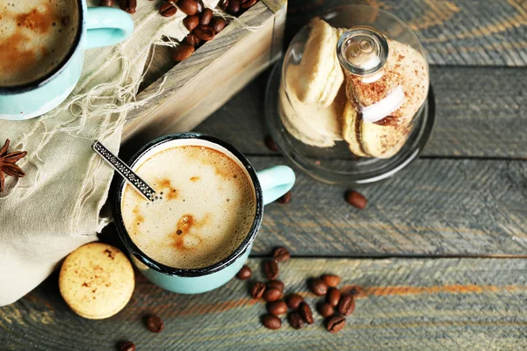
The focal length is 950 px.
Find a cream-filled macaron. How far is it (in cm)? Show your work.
Location: (97, 281)
Edge pixels: (84, 317), (109, 245)
Size in the image = √((109 - 84)² + (317 - 245)²) = 76 px
Actual size ≈ 4.1 cm
Distance = focal length · actual size / size in the image = 950 · 4.1 / 76 = 51.2 cm
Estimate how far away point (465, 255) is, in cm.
55.2
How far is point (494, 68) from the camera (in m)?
0.571
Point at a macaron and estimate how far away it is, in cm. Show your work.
Location: (385, 103)
Edge pixels: (358, 155), (413, 48)
Size in the image = √((413 - 358)² + (155 - 48)²) = 120 px
Actual size ≈ 6.4 cm
Distance = focal length · actual size / size in the image = 950 · 6.4 / 120 = 50.7 cm
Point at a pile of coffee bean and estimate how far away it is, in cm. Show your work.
Location: (296, 301)
Edge pixels: (236, 276), (351, 313)
Size in the image = √((351 - 236)² + (313 - 276)²) = 121 px
Actual size ≈ 6.9 cm
Distance = focal length · actual size / size in the image = 950 · 6.9 / 121 = 54.2 cm
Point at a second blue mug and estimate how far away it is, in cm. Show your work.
Location: (235, 259)
Edge pixels: (153, 282), (248, 161)
Size in the image = √((248 - 153)² + (282 - 161)²) = 154 px
Actual size ≈ 7.9 cm
Distance = focal length · actual size / size in the image = 950 · 7.9 / 154 = 48.7 cm
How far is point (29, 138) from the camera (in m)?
0.472
